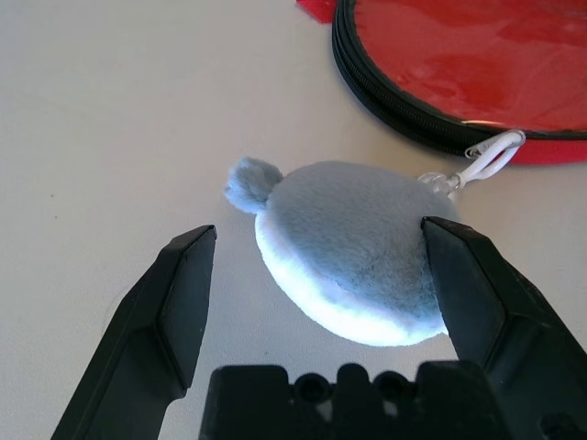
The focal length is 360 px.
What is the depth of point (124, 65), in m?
0.229
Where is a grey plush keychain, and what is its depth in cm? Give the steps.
Location: (339, 234)
Edges: (374, 167), (393, 344)
Apparent span = √((393 - 374)² + (344 - 167)²) = 178 px
Actual span ≈ 6.7 cm
Depth = focal length · actual span / apparent span = 360 · 6.7 / 178 = 13.6 cm
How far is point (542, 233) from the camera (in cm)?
18.5
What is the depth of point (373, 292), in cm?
11.6
